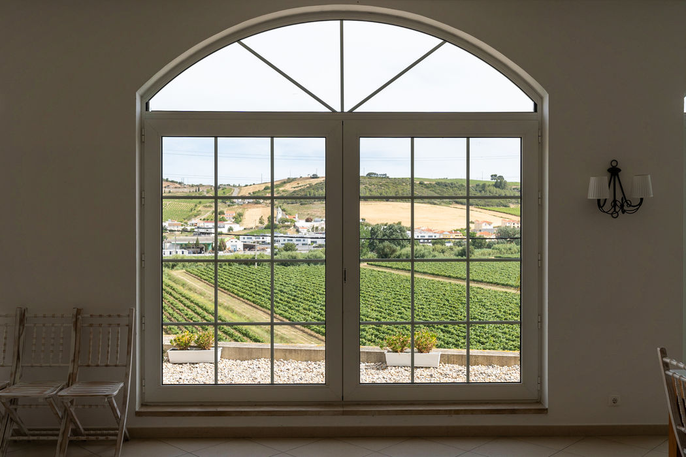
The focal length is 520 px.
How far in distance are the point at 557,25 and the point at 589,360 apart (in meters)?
2.50

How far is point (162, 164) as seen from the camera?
12.9 ft

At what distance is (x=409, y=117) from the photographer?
3945mm

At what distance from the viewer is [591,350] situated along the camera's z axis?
3873mm

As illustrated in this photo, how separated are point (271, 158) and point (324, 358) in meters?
1.57

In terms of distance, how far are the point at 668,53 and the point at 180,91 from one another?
3.66 m

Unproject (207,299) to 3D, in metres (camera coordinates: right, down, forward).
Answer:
(-1.03, 0.54, 3.96)

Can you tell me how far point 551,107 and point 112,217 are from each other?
10.9ft

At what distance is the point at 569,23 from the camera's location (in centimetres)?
386

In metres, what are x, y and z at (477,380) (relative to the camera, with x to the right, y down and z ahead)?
(1.04, 1.18, 4.01)

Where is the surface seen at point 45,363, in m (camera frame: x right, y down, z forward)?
(-2.12, 0.97, 3.71)

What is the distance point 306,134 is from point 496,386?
2.41 metres

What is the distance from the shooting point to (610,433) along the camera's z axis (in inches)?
152

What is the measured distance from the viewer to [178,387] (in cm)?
391

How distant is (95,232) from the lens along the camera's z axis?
3.77 metres

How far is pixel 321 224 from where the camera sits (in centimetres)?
397

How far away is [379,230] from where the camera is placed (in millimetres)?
3973

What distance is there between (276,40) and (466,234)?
207 cm
